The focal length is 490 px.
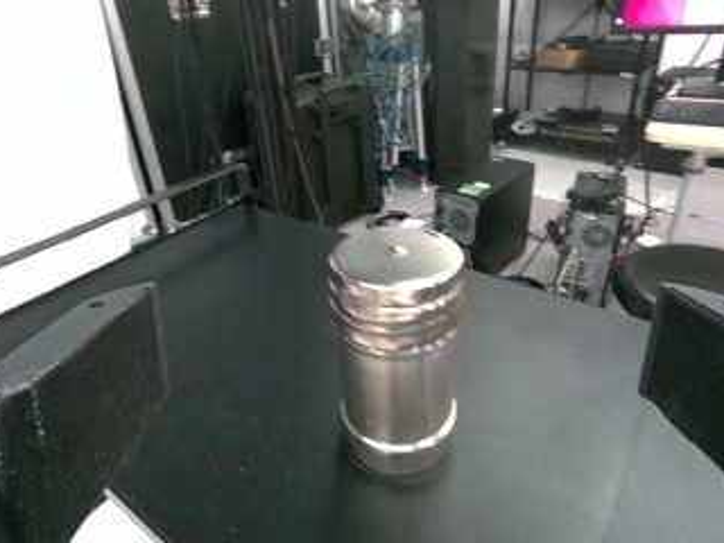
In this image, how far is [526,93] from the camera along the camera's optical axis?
3.066 m

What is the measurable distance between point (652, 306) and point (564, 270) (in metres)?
0.689

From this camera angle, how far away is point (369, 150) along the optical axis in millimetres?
2128

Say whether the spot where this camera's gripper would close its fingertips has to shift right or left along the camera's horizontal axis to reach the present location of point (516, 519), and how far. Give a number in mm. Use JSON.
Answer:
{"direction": "right", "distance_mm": 42}

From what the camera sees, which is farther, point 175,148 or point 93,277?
point 175,148

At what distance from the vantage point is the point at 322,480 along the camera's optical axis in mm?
175

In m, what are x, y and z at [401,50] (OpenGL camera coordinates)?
(0.173, 0.970, -2.151)

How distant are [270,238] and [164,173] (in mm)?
1720

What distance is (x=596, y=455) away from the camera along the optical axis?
0.177 metres

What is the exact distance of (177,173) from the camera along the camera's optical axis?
6.279 feet

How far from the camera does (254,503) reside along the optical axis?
168mm

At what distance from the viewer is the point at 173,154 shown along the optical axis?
1.876m

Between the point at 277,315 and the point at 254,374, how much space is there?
0.146 feet

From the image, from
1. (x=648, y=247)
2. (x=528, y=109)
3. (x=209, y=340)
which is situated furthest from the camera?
(x=528, y=109)

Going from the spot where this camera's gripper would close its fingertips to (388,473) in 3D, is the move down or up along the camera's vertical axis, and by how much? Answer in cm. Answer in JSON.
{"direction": "down", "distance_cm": 6.6}

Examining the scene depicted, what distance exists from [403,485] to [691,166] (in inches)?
60.33

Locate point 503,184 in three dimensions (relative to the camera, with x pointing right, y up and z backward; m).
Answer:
(0.461, 0.285, -1.609)

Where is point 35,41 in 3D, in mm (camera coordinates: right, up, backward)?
(-950, 668, -1403)

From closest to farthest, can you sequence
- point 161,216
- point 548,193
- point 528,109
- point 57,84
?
point 57,84, point 161,216, point 548,193, point 528,109

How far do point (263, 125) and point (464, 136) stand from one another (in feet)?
3.981

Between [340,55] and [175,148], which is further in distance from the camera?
[340,55]

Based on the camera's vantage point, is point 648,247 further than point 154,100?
No

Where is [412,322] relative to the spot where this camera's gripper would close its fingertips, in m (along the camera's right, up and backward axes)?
(0.007, -0.008, -0.027)

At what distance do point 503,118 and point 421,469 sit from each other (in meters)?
3.118

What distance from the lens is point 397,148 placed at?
231.9 cm

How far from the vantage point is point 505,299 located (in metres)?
0.261

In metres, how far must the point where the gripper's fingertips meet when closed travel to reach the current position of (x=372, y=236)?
0.051
